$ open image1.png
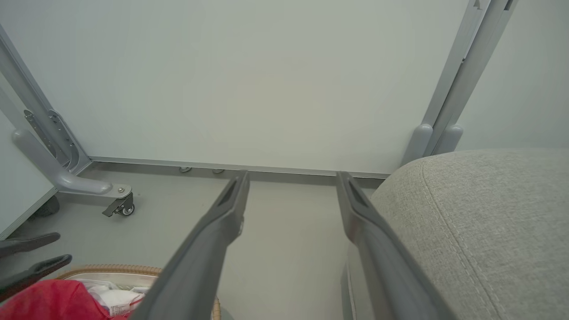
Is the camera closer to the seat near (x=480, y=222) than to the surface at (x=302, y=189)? Yes.
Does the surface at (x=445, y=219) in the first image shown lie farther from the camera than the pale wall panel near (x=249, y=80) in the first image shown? No.
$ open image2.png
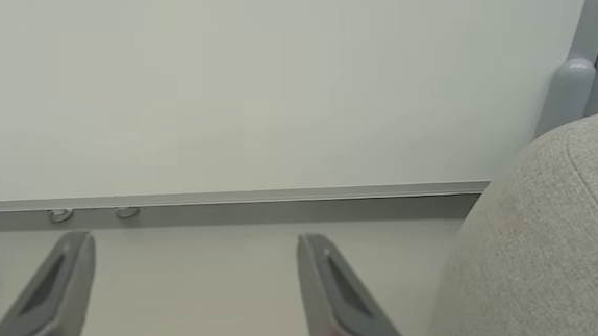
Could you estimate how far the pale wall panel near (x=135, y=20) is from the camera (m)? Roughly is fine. 0.53 meters.
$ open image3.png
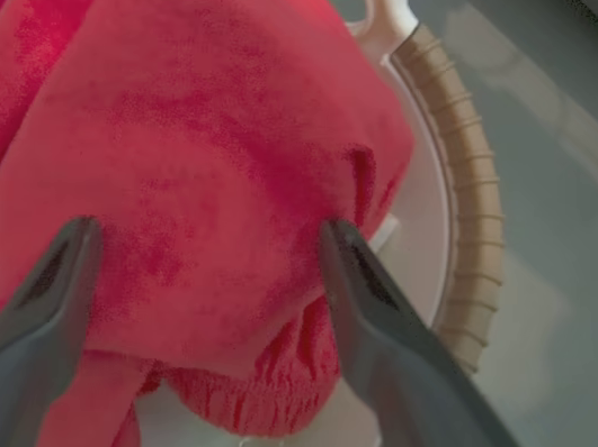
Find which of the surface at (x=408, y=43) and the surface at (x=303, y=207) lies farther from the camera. The surface at (x=408, y=43).
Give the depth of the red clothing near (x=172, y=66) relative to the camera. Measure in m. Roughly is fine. 0.10 meters.
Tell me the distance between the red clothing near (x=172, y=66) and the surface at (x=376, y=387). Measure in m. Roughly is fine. 0.07 meters.
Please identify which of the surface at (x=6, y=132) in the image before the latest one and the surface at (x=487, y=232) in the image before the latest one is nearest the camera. The surface at (x=487, y=232) in the image before the latest one.
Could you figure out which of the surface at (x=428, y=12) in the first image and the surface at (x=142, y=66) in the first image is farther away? The surface at (x=142, y=66) in the first image.
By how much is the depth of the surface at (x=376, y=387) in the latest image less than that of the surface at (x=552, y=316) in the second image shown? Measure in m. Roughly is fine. 0.19 meters.
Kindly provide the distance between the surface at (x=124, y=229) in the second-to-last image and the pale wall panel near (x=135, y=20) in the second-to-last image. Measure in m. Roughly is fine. 0.34 meters.
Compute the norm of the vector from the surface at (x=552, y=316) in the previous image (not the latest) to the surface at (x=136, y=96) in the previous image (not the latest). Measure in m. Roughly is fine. 0.46 meters.
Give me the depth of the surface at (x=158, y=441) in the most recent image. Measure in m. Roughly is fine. 0.18 meters.
